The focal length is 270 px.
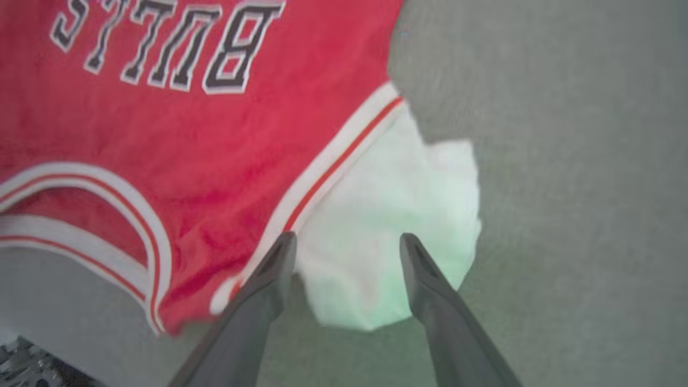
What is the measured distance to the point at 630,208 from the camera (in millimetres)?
144

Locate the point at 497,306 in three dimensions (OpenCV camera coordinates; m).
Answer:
(0.083, 0.061, 0.141)

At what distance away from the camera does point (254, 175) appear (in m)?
0.151

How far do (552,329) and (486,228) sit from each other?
6.3 centimetres

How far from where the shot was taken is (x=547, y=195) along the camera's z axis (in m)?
0.146

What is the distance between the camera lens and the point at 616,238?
5.59 inches

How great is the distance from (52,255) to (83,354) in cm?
6.7

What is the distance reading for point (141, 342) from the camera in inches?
6.03

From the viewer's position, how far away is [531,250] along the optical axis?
0.143 m

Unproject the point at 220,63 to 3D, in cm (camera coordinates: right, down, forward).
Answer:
(-7.5, -7.9, 16.0)

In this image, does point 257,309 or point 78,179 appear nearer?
point 257,309

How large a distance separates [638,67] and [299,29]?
21.5 cm

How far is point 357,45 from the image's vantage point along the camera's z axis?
0.509ft

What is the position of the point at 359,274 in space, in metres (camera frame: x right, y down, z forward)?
(0.008, 0.043, 0.140)

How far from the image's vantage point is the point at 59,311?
0.159 meters

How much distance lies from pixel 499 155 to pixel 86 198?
251 mm

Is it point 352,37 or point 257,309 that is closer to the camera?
point 257,309

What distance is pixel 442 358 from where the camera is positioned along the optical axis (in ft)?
0.217

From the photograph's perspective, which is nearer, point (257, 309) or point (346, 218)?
point (257, 309)

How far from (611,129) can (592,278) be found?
3.44 inches

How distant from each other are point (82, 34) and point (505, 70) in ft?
0.896
